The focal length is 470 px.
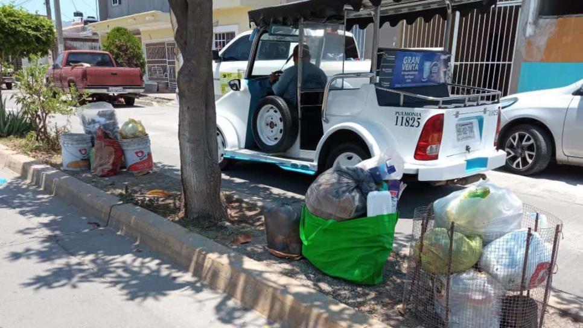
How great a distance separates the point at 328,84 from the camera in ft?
17.9

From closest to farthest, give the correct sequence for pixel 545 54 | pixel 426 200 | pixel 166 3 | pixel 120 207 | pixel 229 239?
pixel 229 239, pixel 120 207, pixel 426 200, pixel 545 54, pixel 166 3

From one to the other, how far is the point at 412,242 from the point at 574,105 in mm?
5124

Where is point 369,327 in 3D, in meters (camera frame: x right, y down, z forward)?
(0.45, 0.95, 2.71)

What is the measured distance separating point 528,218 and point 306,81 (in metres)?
3.67

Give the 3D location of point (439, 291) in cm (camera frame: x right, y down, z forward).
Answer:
(87, 75, 275)

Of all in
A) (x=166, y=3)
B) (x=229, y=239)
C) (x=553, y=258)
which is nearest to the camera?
(x=553, y=258)

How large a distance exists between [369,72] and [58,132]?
5.44 meters

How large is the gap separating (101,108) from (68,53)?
1175 centimetres

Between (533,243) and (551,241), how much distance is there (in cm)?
29

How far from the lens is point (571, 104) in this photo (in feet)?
22.2

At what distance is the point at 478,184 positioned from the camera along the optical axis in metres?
3.02

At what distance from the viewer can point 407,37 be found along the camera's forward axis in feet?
43.2

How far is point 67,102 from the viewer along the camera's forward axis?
24.2 ft

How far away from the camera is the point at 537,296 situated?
2812mm

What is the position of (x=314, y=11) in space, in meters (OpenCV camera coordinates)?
(0.26, -1.74, 5.34)

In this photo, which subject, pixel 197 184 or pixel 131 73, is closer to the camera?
pixel 197 184

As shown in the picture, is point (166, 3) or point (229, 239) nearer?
point (229, 239)

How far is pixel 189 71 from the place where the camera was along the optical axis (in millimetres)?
4273

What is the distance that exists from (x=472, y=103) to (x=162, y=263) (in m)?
3.71

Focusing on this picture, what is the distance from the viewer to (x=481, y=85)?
1194 cm

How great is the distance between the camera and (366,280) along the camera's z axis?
10.8ft
